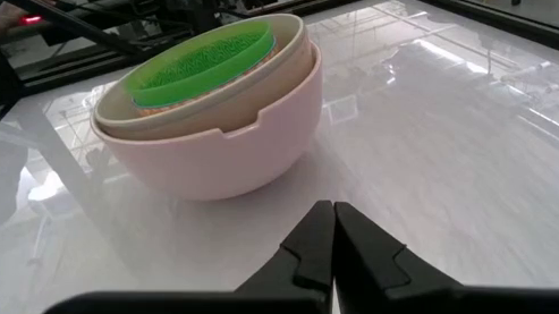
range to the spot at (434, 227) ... 24.8 centimeters.
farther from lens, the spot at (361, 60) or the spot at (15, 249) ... The spot at (361, 60).
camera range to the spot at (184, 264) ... 26.9 centimeters.
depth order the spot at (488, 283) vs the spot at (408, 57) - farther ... The spot at (408, 57).
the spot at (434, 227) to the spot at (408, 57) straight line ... 31.1 centimeters.
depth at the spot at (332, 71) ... 50.2 centimeters.
